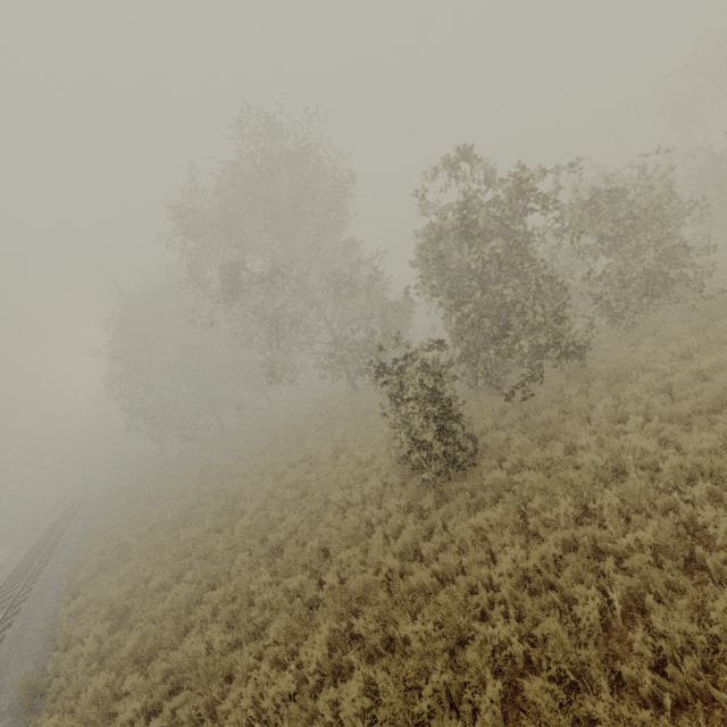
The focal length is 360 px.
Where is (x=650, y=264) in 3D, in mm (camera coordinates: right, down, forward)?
(8076, -2798, 10234)

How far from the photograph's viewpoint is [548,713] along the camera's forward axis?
3857 millimetres

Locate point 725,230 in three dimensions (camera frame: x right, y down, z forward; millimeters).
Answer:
(19642, -7246, 19734)

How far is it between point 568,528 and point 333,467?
9259 millimetres

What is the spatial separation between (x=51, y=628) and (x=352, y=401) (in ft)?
51.2

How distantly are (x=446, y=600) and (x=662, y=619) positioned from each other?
2.66 meters

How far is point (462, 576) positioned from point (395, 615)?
4.33ft

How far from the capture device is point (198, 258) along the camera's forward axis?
23047mm

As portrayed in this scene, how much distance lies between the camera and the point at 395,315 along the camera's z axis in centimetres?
2086

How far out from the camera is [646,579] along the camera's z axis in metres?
4.80

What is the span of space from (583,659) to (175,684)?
293 inches

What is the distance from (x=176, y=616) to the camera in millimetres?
9516

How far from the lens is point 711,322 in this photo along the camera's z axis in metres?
10.9

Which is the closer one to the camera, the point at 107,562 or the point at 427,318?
the point at 107,562

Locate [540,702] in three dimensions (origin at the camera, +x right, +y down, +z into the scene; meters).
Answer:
(1.86, 3.58, 3.84)

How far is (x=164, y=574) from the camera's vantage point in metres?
11.4

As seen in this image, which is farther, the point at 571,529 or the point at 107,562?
the point at 107,562

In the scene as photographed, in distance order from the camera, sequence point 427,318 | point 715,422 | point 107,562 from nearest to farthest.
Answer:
point 715,422 < point 107,562 < point 427,318

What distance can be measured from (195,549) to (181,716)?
6663 mm

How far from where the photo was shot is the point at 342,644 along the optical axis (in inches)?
257

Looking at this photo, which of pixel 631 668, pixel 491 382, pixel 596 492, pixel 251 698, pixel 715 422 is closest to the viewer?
pixel 631 668

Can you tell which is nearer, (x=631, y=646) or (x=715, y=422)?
(x=631, y=646)

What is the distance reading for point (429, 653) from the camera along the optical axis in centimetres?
524
